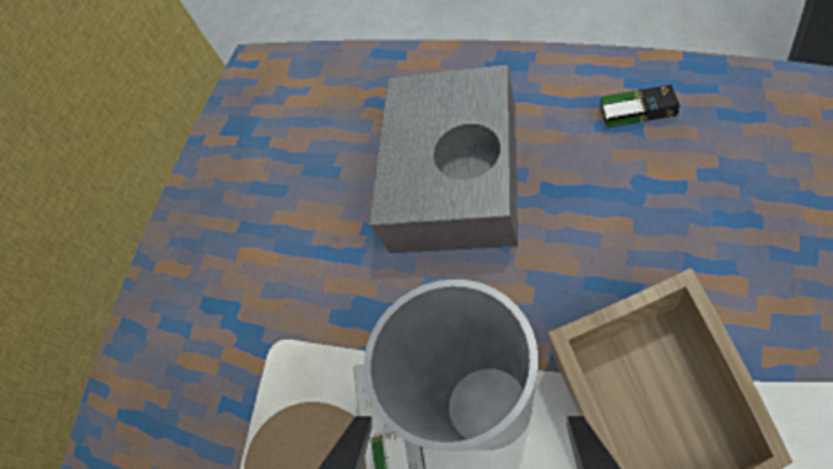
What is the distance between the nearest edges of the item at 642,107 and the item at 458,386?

173 millimeters

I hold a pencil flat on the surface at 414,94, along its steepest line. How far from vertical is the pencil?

90 degrees

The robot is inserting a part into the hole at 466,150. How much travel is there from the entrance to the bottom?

24 millimeters

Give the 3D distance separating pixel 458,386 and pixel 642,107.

216 millimeters

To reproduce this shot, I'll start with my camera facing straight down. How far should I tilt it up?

31 degrees

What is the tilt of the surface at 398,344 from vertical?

6 degrees

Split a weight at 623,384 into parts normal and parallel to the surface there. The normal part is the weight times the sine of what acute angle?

90 degrees

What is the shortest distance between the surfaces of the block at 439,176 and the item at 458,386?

70 millimeters

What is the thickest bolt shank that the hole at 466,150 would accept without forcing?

41 millimeters

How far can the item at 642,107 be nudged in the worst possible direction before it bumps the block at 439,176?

60 millimeters

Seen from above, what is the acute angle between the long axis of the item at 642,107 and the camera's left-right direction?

3 degrees

